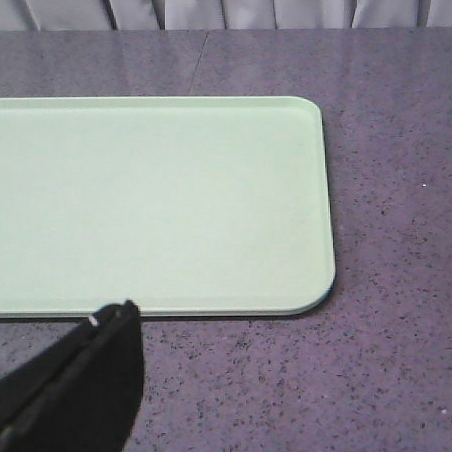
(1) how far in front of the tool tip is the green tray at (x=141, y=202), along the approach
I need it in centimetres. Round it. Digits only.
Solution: 28
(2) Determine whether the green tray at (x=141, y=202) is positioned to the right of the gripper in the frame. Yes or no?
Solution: No
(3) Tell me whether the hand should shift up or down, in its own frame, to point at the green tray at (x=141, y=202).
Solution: down
